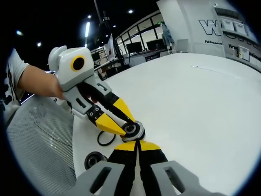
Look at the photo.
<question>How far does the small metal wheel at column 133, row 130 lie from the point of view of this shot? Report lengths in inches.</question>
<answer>5.1 inches.</answer>
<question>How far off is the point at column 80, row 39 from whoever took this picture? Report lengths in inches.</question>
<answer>102.7 inches.</answer>
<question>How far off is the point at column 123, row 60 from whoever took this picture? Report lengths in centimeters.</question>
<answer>82.3 centimeters.</answer>
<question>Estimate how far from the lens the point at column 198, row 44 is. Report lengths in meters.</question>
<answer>1.274 meters.</answer>
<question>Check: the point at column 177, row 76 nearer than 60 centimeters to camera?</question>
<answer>Yes.</answer>
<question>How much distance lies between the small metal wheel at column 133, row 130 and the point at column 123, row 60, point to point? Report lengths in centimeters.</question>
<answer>83.2 centimeters.</answer>
